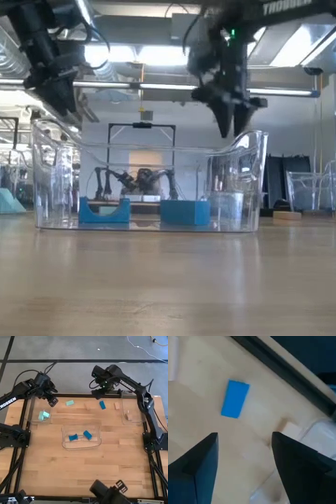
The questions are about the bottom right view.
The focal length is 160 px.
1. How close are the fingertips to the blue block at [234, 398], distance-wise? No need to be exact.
16 centimetres
